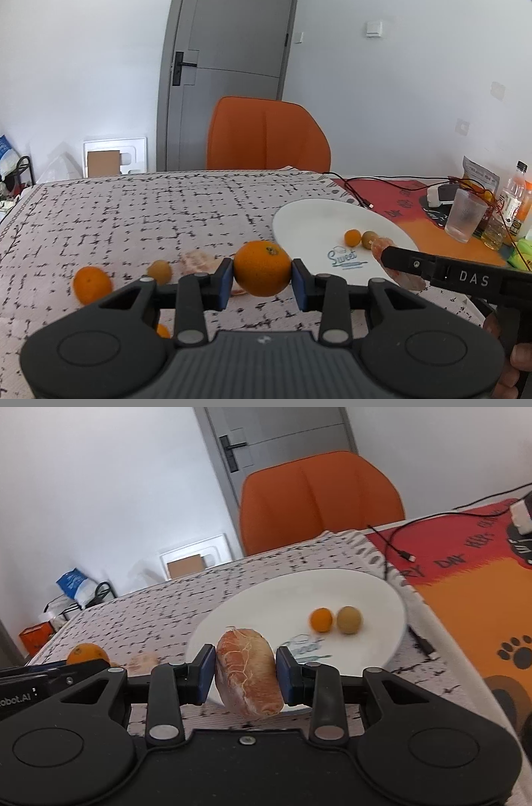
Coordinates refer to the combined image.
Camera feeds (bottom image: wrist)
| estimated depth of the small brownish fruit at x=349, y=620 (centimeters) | 24.7 |
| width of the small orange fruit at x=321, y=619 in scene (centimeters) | 2.5 |
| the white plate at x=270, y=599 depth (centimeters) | 32.9 |
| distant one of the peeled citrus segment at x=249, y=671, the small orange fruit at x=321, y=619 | small orange fruit |
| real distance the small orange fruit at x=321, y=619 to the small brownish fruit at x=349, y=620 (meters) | 0.028 |
